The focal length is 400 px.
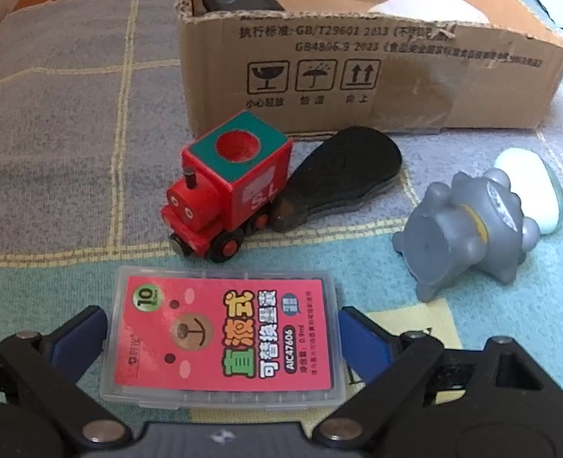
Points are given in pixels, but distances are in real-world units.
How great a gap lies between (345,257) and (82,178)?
138mm

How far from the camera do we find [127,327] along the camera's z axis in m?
0.14

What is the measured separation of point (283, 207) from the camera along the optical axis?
7.12 inches

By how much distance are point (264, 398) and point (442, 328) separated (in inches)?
3.51

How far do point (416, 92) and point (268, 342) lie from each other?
0.16 m

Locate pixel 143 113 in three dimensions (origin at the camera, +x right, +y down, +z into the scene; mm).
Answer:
(-81, -69, 224)

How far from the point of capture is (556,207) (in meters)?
0.20

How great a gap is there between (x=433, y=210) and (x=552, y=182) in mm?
113

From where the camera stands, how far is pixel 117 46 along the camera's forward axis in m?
0.26

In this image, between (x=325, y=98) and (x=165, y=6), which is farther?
(x=165, y=6)

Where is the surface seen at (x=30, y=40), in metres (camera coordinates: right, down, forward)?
(-0.203, -0.157, 0.261)

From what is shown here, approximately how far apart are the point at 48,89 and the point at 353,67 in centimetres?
19.6

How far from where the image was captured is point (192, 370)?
0.13 m

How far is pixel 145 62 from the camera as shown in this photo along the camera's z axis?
0.838ft

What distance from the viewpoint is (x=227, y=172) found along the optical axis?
0.14 meters

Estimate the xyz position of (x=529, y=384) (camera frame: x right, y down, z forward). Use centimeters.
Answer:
(6.1, 3.7, 7.9)

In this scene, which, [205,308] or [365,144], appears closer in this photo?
[205,308]

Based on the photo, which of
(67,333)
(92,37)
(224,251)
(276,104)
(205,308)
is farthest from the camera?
(92,37)

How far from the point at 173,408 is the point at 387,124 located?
0.19 m

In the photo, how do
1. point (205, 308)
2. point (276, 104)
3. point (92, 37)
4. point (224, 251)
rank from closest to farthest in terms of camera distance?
point (205, 308) < point (224, 251) < point (276, 104) < point (92, 37)

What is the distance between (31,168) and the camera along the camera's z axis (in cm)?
18.8

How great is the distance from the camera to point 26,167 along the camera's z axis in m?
0.19

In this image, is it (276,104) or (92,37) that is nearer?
(276,104)
